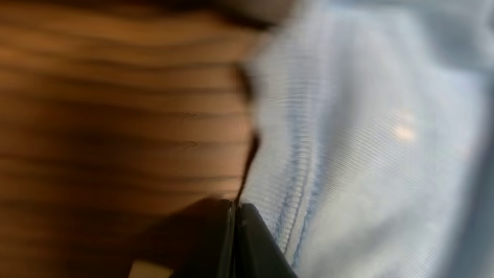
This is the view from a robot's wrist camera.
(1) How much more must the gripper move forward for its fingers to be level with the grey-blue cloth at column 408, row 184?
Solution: Around 15 mm.
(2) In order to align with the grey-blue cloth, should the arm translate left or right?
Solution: Right.
